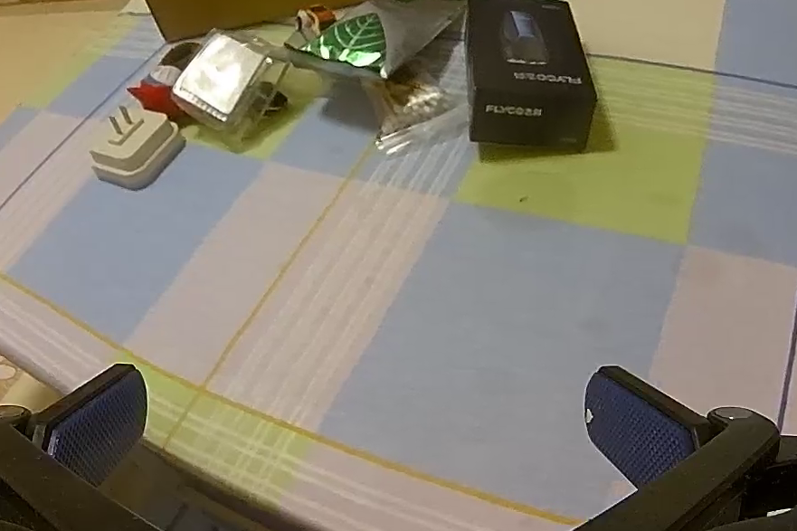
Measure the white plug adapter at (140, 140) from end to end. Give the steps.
Physical size ≈ 6.5 cm
Opposite edges: (109, 182), (160, 114)
Size in pixels = √((160 - 109)² + (182 - 114)²) = 85 px
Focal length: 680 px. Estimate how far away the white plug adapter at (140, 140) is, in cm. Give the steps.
Depth = focal length × physical size / size in pixels = 680 × 6.5 / 85 = 52.0 cm
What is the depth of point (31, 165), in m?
0.55
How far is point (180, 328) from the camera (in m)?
0.39
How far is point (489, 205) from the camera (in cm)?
40.5
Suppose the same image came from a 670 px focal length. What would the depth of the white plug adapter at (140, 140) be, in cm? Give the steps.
Depth = focal length × physical size / size in pixels = 670 × 6.5 / 85 = 51.2 cm
